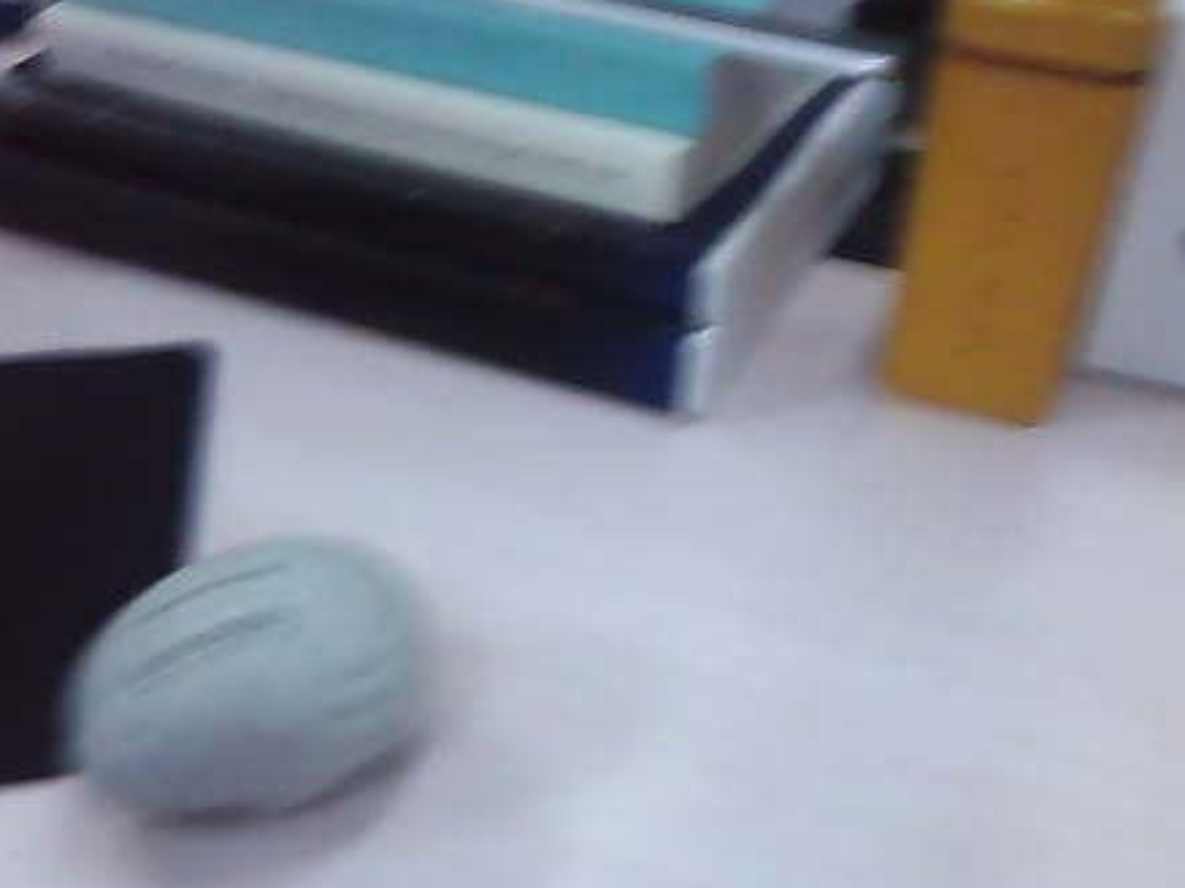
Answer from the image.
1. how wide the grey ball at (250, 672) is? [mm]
approx. 72mm
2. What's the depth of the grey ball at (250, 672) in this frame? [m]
approx. 0.246m
